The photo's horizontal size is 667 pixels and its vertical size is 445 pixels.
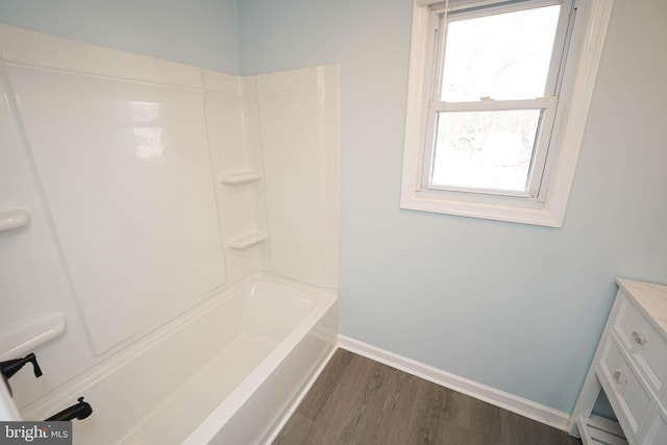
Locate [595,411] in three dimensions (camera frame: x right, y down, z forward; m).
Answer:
(1.31, 0.94, 1.33)

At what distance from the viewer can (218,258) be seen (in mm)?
1781

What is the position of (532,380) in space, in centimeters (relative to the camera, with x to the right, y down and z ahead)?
(105, 84, 141)

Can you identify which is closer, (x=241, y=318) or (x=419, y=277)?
(x=419, y=277)

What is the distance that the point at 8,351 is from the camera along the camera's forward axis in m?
0.95

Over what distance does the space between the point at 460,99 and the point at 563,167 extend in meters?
0.54

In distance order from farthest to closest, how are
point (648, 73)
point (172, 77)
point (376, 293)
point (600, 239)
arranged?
point (376, 293), point (172, 77), point (600, 239), point (648, 73)

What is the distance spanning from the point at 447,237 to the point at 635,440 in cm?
94

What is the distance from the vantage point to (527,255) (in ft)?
4.14

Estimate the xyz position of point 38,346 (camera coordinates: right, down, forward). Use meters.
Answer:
(-1.16, 0.49, 1.04)

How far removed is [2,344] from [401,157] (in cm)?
180

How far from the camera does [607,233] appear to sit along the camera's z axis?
111cm

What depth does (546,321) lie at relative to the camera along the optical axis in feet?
4.27

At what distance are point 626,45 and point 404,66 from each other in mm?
795

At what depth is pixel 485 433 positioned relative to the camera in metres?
1.36

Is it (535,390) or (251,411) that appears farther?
(535,390)

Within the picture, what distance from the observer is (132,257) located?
1314mm

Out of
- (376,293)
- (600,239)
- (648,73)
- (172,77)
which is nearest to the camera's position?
(648,73)

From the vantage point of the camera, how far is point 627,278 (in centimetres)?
112

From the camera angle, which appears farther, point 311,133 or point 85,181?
point 311,133

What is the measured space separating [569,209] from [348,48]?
130 centimetres

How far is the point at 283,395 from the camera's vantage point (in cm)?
140

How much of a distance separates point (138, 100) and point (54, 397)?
1.32 metres
